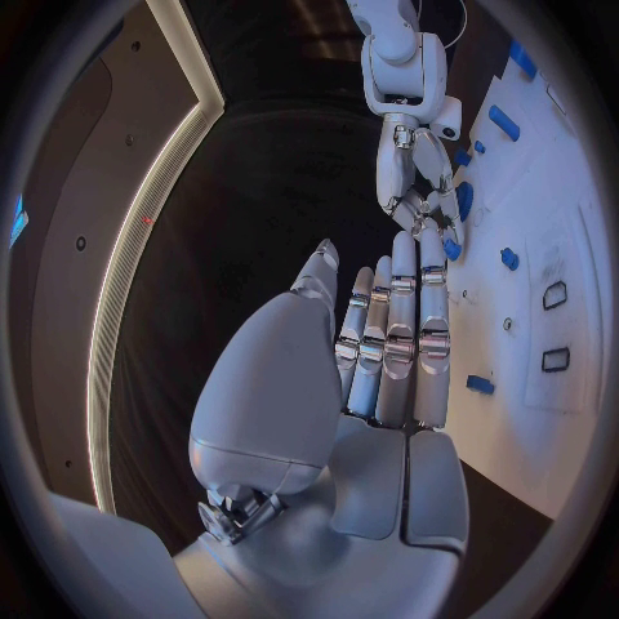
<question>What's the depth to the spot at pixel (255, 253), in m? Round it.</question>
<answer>It's about 0.71m away.</answer>
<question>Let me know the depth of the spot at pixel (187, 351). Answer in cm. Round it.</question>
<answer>Roughly 67cm.</answer>
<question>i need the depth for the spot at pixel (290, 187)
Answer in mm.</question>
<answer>That's 749mm.</answer>
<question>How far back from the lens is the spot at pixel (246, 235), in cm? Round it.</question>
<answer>73cm, roughly.</answer>
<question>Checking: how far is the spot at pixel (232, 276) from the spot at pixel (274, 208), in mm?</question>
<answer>Approximately 305mm.</answer>
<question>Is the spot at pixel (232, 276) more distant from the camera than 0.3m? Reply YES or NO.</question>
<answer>YES.</answer>
